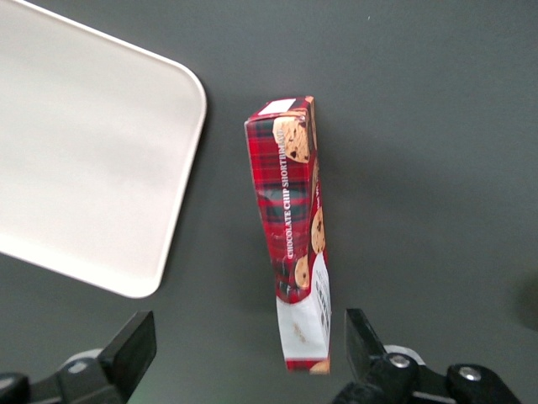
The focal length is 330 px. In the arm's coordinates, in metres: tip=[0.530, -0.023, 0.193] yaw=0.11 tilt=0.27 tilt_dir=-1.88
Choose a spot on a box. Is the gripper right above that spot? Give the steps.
Box: at (290, 227)
Spot straight below the gripper: (265, 234)
Offset right in the picture: about 0.018 m
Offset up in the picture: about 0.007 m
Picture right, in the arm's axes = (cos(yaw), sin(yaw)) = (cos(0.11), sin(0.11)) = (0.994, 0.110)
Picture up, in the arm's axes = (-sin(yaw), cos(yaw)) = (-0.110, 0.994)
Move = offset right * picture right + offset up * picture up = 0.018 * (0.994, 0.110) + 0.007 * (-0.110, 0.994) = (0.017, 0.009) m
Goal = tip + move = (0.530, -0.023) + (0.017, 0.009) = (0.547, -0.014) m
Length of the move = sqrt(0.017^2 + 0.009^2) = 0.019 m
Lined up (within 0.02 m)? 0.019 < 0.02, so yes
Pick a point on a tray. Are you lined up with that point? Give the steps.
Tray: at (92, 161)
Spot straight below the gripper: (265, 234)
Offset right in the picture: about -0.179 m
Offset up in the picture: about 0.029 m
Picture right, in the arm's axes = (cos(yaw), sin(yaw)) = (cos(0.11), sin(0.11)) = (0.994, 0.110)
Picture up, in the arm's axes = (-sin(yaw), cos(yaw)) = (-0.110, 0.994)
Move = offset right * picture right + offset up * picture up = -0.179 * (0.994, 0.110) + 0.029 * (-0.110, 0.994) = (-0.181, 0.009) m
Goal = tip + move = (0.530, -0.023) + (-0.181, 0.009) = (0.349, -0.014) m
Length of the move = sqrt((-0.181)^2 + 0.009^2) = 0.181 m
Lined up (within 0.02 m)? 0.181 >= 0.02, so no
